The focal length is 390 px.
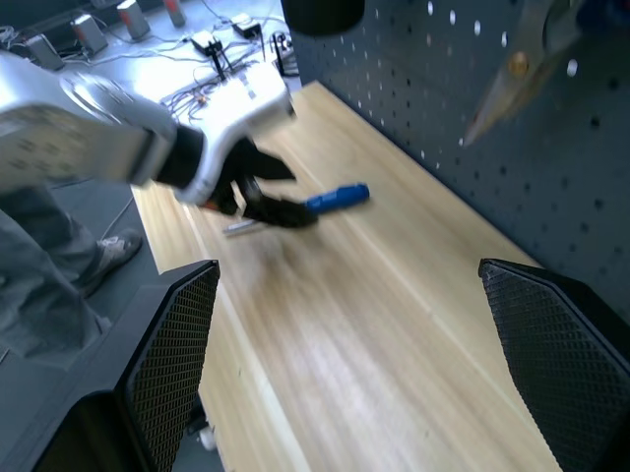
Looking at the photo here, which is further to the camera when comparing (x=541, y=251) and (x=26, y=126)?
(x=541, y=251)

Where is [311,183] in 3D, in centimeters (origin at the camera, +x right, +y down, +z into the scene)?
(0.1, -5.9, 43.5)

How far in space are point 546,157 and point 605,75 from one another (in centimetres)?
7.2

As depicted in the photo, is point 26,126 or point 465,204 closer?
point 26,126

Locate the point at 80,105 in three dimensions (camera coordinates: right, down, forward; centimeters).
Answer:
(-13.3, -7.5, 22.2)

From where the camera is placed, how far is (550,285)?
0.248ft

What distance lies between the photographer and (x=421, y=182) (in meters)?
0.402

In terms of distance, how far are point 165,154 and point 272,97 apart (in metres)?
0.083

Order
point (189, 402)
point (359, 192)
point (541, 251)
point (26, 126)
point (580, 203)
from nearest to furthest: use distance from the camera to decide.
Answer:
point (189, 402), point (26, 126), point (580, 203), point (541, 251), point (359, 192)

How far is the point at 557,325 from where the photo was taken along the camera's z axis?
0.072m

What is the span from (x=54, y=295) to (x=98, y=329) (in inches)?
6.43

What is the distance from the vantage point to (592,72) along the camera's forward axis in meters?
0.203

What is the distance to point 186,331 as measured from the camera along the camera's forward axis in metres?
0.079

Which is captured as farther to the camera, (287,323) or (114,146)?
(287,323)

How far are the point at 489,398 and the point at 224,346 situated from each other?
20.5 cm

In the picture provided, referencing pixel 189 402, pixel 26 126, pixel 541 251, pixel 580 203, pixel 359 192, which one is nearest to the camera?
pixel 189 402

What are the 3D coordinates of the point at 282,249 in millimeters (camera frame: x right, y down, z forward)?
(-28, 13, 383)

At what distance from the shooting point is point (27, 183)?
234mm

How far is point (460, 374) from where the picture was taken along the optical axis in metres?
0.274

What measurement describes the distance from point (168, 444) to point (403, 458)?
226 mm

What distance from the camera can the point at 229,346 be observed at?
1.069ft

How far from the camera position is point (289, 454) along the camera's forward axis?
26.5 cm

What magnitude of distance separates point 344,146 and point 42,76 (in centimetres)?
31.3
